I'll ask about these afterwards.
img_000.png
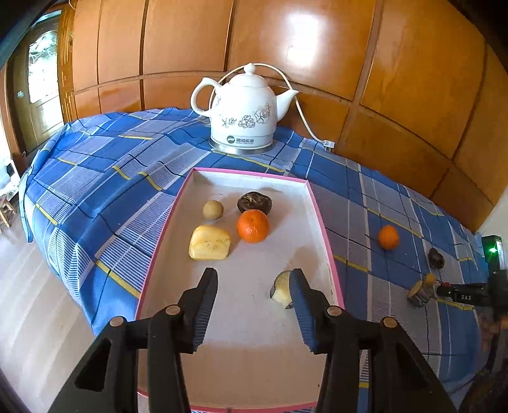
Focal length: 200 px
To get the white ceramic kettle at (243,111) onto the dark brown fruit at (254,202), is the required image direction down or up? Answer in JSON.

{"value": "down"}

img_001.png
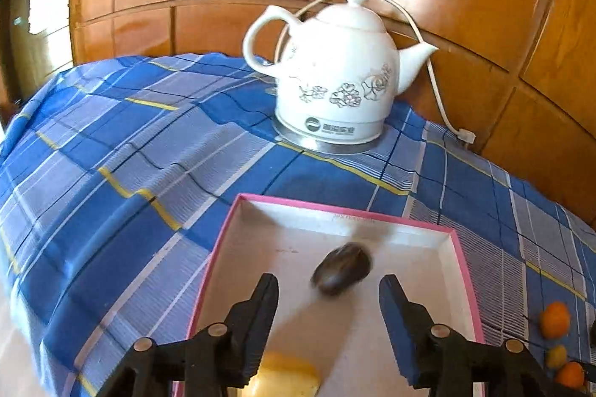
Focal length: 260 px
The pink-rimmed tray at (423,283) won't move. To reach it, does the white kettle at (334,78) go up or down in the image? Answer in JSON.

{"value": "down"}

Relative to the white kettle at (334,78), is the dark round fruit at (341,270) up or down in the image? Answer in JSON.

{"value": "down"}

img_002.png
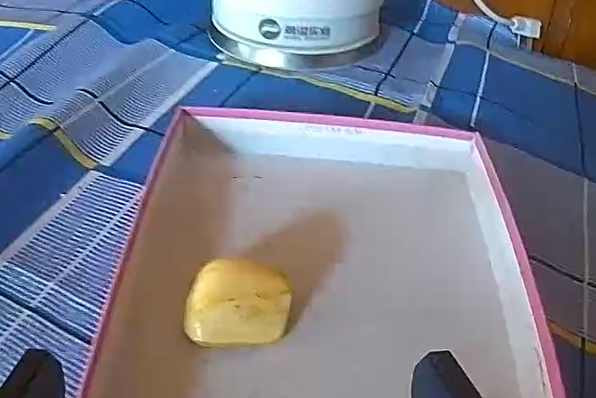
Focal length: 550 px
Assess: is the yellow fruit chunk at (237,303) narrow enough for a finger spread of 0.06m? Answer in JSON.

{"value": true}

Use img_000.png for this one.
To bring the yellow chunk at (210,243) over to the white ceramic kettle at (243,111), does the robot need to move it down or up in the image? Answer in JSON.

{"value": "up"}

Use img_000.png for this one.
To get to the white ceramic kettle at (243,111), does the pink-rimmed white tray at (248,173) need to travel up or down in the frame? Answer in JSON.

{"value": "up"}

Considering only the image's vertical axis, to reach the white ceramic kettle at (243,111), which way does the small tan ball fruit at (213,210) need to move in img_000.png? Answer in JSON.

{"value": "up"}

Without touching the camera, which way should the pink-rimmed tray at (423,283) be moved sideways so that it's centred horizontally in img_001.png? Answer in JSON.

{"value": "left"}

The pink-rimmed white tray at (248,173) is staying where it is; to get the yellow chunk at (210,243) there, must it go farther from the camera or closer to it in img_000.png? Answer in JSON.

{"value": "farther"}

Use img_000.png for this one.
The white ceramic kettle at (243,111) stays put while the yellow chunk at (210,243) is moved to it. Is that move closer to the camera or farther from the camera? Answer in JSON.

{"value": "farther"}

